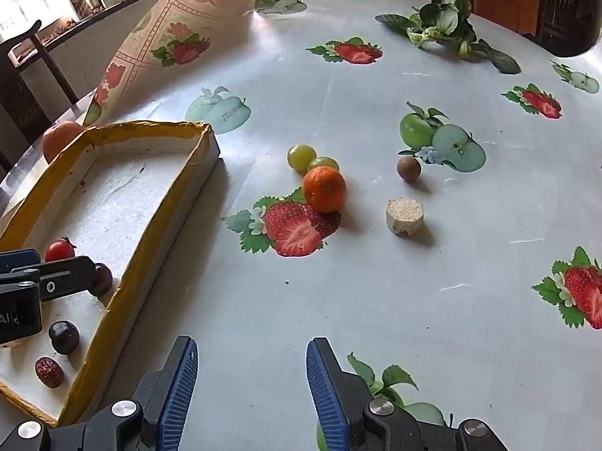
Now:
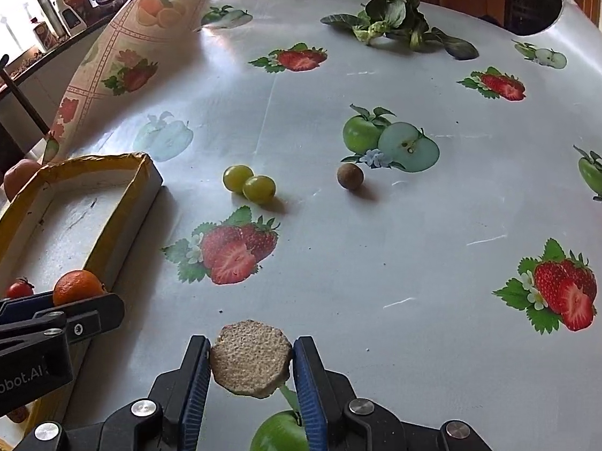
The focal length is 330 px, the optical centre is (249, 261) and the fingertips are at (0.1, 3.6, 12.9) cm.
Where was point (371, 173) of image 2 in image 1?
[426, 168]
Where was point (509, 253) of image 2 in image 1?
[545, 254]
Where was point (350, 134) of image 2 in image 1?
[407, 129]
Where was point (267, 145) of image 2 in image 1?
[327, 130]
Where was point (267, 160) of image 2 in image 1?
[328, 144]
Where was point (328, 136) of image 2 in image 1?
[386, 128]
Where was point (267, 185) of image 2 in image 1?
[332, 167]
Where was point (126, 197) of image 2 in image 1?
[190, 162]
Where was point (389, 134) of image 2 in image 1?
[442, 134]
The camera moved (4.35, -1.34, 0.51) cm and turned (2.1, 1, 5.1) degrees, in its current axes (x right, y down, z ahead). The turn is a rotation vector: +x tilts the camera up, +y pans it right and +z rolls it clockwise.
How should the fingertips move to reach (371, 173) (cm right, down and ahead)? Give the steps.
Same point in image 1: (426, 168)
Lens distortion: too large to triangulate
Depth ≈ 25.8 cm
Right of the camera ≈ 10.3 cm
Down from the camera ≈ -7.4 cm
From the fingertips = (right, down, depth) - fingertips = (10.3, -7.4, 25.8) - (0.1, 3.6, 12.9) = (10.2, -11.0, 12.9) cm
Would closing now pinch that exact spot? no
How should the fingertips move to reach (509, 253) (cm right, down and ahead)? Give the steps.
Same point in image 1: (545, 254)
Lens distortion: too large to triangulate
Depth ≈ 17.9 cm
Right of the camera ≈ 18.2 cm
Down from the camera ≈ -0.5 cm
From the fingertips = (right, down, depth) - fingertips = (18.2, -0.5, 17.9) - (0.1, 3.6, 12.9) = (18.1, -4.1, 5.0) cm
Would closing now pinch that exact spot? no
